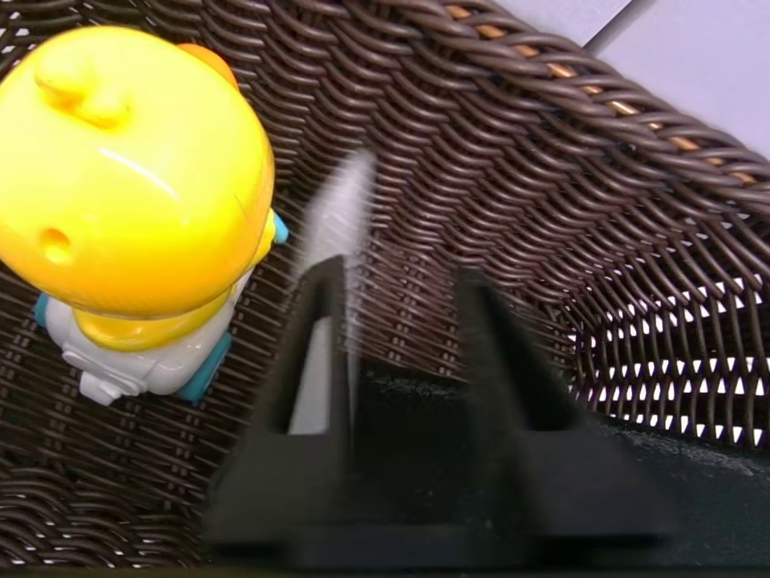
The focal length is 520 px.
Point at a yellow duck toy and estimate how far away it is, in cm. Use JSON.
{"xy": [119, 169], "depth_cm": 7.6}
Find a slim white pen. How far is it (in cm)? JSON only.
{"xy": [339, 209], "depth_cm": 20.6}
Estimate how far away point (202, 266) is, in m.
0.087
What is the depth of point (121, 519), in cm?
16.4
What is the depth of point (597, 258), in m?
0.192
